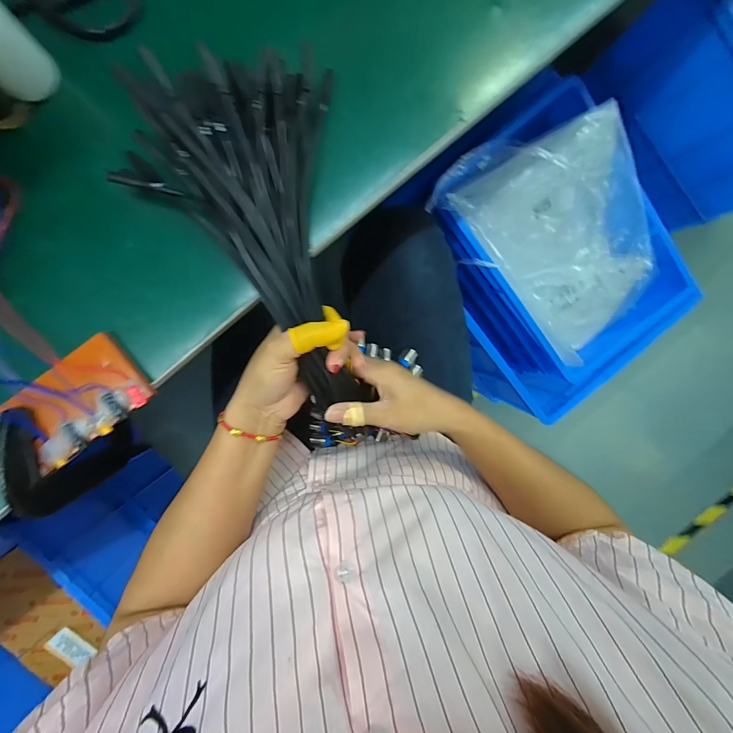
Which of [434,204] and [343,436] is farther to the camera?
[434,204]

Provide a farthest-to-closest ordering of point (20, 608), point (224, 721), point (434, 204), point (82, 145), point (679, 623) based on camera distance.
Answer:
point (20, 608)
point (434, 204)
point (82, 145)
point (679, 623)
point (224, 721)

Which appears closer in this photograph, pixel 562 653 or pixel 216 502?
pixel 562 653

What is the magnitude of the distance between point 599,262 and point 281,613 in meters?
0.734

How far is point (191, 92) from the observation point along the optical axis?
0.827 ft

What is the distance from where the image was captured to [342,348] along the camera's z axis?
30.0cm

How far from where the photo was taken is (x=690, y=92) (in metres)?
0.691

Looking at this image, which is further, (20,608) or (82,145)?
(20,608)

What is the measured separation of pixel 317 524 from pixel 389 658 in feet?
0.317

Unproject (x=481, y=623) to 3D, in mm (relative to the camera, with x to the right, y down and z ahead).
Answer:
(68, 153, 194)

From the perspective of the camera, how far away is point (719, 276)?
1095mm

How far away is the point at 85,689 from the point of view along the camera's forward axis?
0.703 feet

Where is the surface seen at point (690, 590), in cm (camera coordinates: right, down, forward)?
(23.1, 16.0, 23.2)

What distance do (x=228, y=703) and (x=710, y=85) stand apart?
46.59 inches

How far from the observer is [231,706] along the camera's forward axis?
172 millimetres

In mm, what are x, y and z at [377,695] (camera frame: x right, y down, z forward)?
(6, 171, 169)

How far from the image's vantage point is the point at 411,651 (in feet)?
0.605

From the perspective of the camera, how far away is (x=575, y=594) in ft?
0.658

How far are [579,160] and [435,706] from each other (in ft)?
2.265

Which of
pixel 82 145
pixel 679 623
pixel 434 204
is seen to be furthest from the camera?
pixel 434 204

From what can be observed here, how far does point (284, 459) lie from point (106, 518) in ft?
1.968

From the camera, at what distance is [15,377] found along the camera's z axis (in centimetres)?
28.4

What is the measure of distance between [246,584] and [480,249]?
55.4 centimetres
